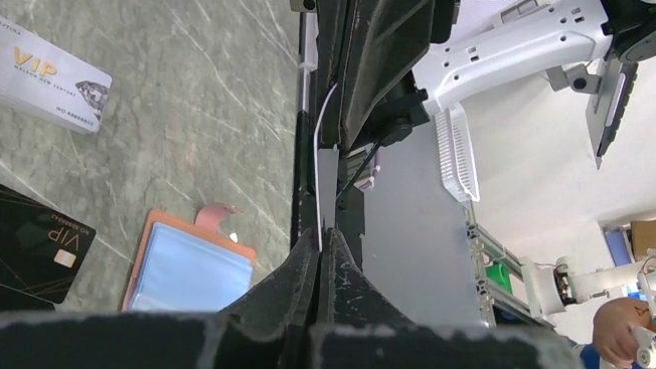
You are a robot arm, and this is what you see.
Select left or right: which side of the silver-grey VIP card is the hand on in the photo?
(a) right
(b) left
a
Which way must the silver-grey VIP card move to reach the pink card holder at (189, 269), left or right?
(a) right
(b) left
a
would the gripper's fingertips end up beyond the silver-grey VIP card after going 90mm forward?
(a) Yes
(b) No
b
